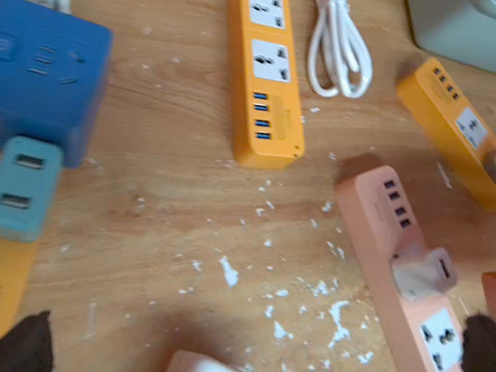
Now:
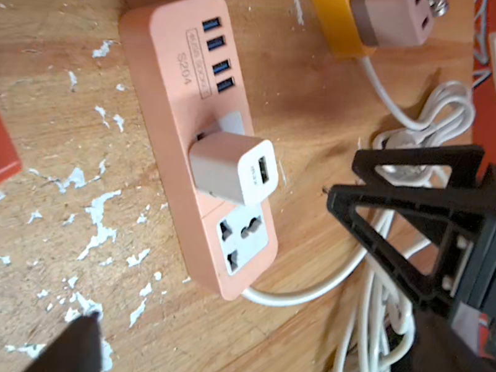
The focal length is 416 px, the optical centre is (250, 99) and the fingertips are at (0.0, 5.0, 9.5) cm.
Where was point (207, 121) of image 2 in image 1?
[398, 246]
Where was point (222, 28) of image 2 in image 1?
[396, 187]
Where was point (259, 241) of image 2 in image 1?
[455, 350]
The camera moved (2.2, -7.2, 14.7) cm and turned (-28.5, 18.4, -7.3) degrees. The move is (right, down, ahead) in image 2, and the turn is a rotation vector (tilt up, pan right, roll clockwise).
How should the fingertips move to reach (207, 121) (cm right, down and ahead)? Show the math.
Same point in image 1: (398, 246)
Lens distortion: small, but non-square pixels can throw off triangulation
Estimated depth ≈ 22.2 cm
Right of the camera = (x − centre x) × depth ÷ focal length = (207 − 250) × 22.2 ÷ 416 = -2.3 cm
Down from the camera = (y − centre y) × depth ÷ focal length = (121 − 99) × 22.2 ÷ 416 = 1.2 cm
Offset = (right, down, depth) − fingertips = (-2.3, 1.2, 22.2) − (0.0, 5.0, 9.5) = (-2.3, -3.8, 12.7) cm
Between the fingers? no
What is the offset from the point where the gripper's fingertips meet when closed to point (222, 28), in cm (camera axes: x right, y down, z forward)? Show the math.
Same point in image 1: (396, 187)
Lens distortion: small, but non-square pixels can throw off triangulation
Estimated depth ≈ 22.5 cm
Right of the camera ≈ -1.5 cm
Down from the camera ≈ -3.6 cm
Offset = (right, down, depth) − fingertips = (-1.5, -3.6, 22.5) − (0.0, 5.0, 9.5) = (-1.5, -8.6, 13.0) cm
Between the fingers? no
